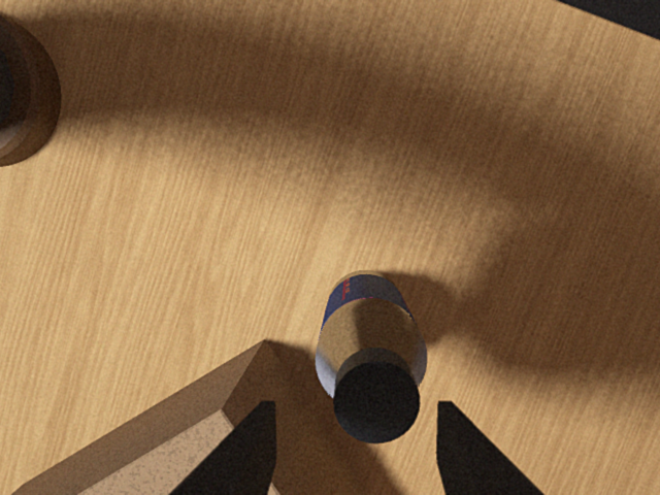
In three-dimensional space, how far apart are point 138,386 and the bottle @ 371,358? (in m) Tell me briefly.
Answer:
The real-world distance between point 138,386 and the bottle @ 371,358 is approximately 0.203 m.
In three-dimensional space, how far apart are point 504,364 and point 204,6? (in m) Tell me briefly.
Answer:
The real-world distance between point 504,364 and point 204,6 is approximately 0.290 m.
In three-dimensional space, how far apart are point 527,100 and point 224,318? (in m) Tell me briefly.
Answer:
The real-world distance between point 527,100 and point 224,318 is approximately 0.233 m.
